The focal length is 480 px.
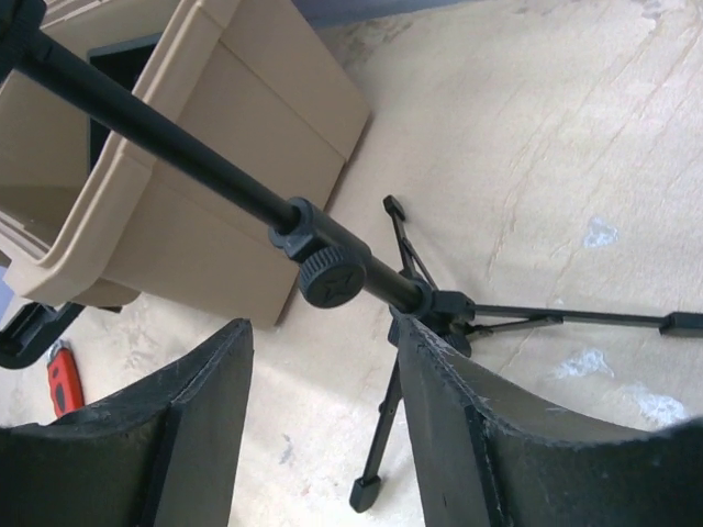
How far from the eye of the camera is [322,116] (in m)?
0.34

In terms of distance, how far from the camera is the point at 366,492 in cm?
26.0

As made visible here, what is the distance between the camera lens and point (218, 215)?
29.1 cm

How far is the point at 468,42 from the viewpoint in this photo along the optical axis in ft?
1.20

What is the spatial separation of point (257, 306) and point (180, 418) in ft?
0.84

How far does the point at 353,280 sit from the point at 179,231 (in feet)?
0.49

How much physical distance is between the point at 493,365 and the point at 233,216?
17.9 centimetres

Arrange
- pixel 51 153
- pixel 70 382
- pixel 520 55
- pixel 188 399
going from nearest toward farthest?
pixel 188 399 → pixel 520 55 → pixel 70 382 → pixel 51 153

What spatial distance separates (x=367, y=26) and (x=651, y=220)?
1.015ft

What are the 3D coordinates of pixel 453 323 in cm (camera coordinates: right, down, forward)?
(4.8, 2.9, 23.0)

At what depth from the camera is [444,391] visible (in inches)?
3.69

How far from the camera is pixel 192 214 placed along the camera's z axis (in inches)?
10.86

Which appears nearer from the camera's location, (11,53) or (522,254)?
(11,53)

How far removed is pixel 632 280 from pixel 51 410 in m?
0.57

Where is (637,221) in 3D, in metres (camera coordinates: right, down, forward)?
(0.146, -0.022, 0.250)

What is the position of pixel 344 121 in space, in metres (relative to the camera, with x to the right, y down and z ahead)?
(-0.006, -0.107, 0.361)

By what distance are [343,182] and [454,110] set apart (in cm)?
9.9

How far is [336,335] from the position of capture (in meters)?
0.33

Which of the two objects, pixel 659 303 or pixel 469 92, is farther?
pixel 469 92

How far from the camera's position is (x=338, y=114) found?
0.35m

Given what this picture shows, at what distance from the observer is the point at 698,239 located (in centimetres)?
23.2

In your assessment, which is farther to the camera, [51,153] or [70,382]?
[51,153]

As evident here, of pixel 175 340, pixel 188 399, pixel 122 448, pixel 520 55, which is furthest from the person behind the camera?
pixel 175 340
